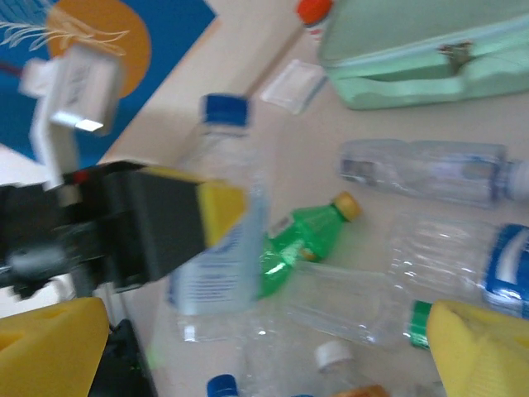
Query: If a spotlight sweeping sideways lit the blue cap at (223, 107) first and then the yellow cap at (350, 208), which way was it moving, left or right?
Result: right
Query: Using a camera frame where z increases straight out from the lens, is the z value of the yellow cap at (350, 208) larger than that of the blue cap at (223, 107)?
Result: yes
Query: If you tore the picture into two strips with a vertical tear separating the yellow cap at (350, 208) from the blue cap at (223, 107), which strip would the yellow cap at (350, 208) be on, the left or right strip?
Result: right
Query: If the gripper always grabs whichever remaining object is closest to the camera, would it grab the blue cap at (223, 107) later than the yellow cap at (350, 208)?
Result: no
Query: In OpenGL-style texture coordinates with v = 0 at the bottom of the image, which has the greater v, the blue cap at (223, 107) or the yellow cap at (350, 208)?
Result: the blue cap
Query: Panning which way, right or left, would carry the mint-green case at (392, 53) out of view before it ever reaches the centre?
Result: left
